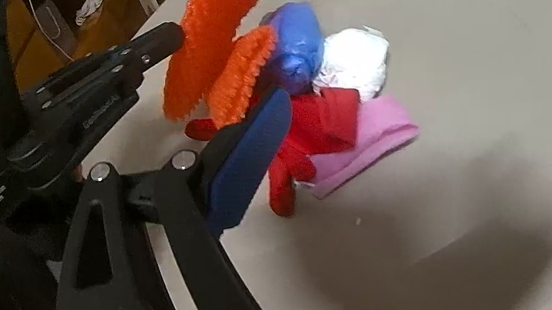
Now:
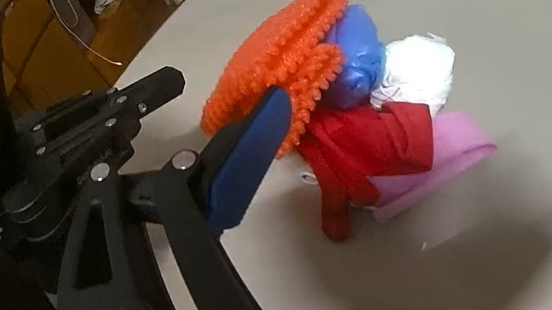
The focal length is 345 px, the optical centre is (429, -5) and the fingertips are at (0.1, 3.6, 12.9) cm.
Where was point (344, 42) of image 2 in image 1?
[286, 32]
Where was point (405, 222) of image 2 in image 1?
[339, 198]
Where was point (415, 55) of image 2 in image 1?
[350, 45]
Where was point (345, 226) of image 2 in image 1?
[289, 202]
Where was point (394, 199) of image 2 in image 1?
[328, 176]
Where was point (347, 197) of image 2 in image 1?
[288, 174]
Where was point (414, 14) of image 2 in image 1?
[359, 11]
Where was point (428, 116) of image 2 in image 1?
[356, 100]
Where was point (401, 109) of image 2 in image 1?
[332, 92]
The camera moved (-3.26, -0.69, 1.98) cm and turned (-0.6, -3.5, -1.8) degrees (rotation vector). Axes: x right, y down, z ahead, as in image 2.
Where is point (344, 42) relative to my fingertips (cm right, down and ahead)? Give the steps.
In image 1: (286, 32)
Lens distortion: too large to triangulate
Estimated depth ≈ 20.7 cm
Right of the camera ≈ -5.3 cm
Down from the camera ≈ 2.9 cm
Offset = (right, down, depth) - fingertips = (-5.3, 2.9, 20.7) - (0.1, 3.6, 12.9) = (-5.4, -0.7, 7.8) cm
Between the fingers? no
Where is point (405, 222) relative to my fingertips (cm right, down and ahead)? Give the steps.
In image 1: (339, 198)
Lens distortion: too large to triangulate
Estimated depth ≈ 16.2 cm
Right of the camera ≈ -1.4 cm
Down from the camera ≈ 12.7 cm
Offset = (right, down, depth) - fingertips = (-1.4, 12.7, 16.2) - (0.1, 3.6, 12.9) = (-1.5, 9.1, 3.3) cm
Between the fingers? no
